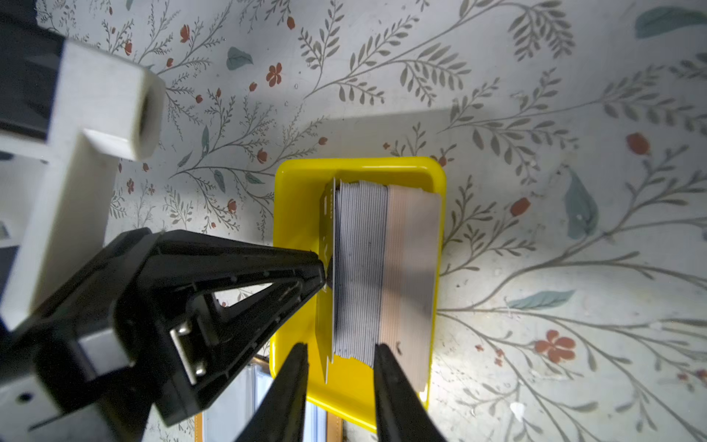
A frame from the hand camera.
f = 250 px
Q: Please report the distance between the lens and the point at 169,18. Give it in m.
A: ~0.253 m.
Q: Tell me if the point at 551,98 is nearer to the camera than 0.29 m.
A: Yes.
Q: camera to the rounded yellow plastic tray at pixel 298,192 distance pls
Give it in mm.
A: ~156 mm.
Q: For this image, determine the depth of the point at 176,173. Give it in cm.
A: ~25.7 cm.
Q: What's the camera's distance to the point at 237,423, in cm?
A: ~21.5 cm.
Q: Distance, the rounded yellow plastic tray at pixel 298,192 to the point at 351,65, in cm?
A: ~9.0 cm.
